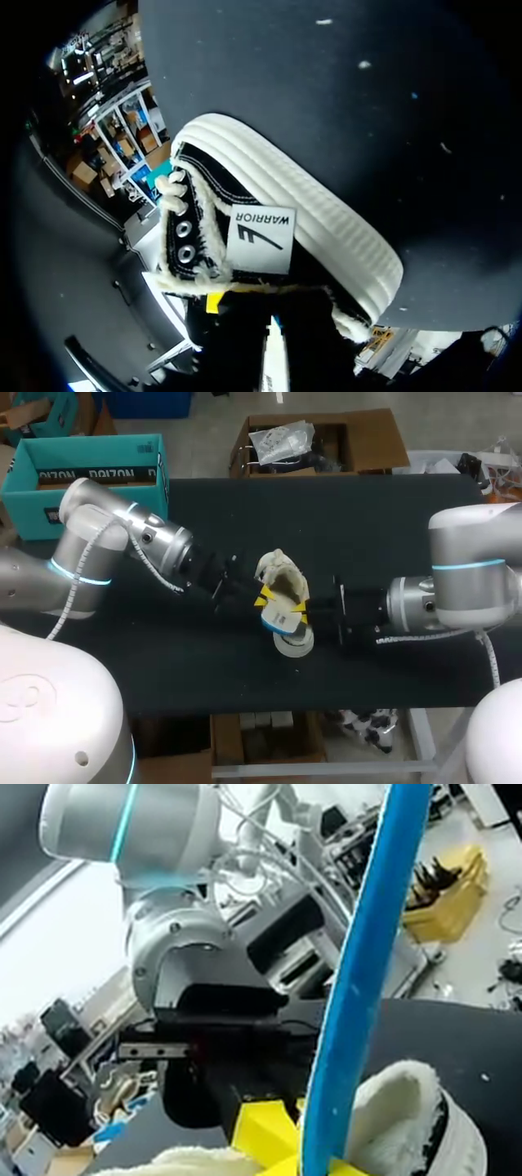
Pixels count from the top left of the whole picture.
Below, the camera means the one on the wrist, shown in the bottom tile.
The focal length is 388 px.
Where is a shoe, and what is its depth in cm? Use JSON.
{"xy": [431, 1138], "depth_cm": 14.8}
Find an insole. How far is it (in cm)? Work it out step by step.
Location: (371, 937)
Edge pixels: (341, 951), (389, 963)
Span in the image = √((389 - 341)² + (963 - 951)²) = 49 px
Physical span ≈ 1.1 cm
Distance = focal length × physical span / span in the image = 388 × 1.1 / 49 = 8.7 cm
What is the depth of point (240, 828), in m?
1.278
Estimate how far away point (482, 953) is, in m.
1.827
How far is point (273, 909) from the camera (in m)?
1.586
